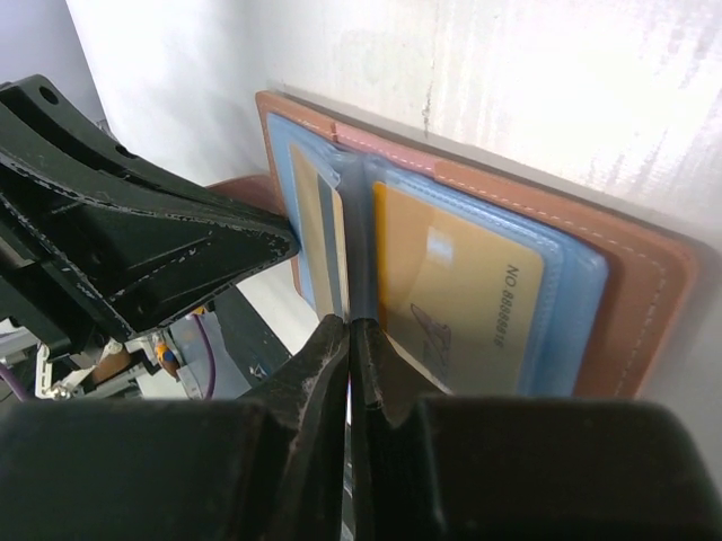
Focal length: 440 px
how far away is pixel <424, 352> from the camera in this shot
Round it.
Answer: 6 inches
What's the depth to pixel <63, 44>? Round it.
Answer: 22 inches
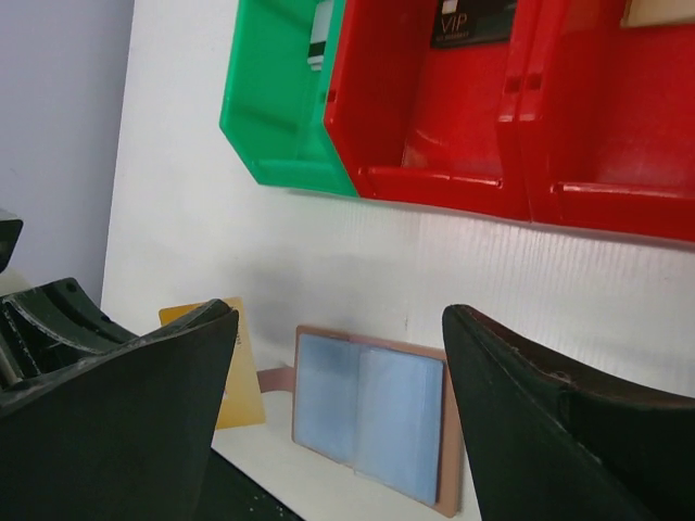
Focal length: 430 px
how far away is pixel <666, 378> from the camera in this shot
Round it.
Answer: 8 inches
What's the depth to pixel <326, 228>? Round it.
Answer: 14 inches
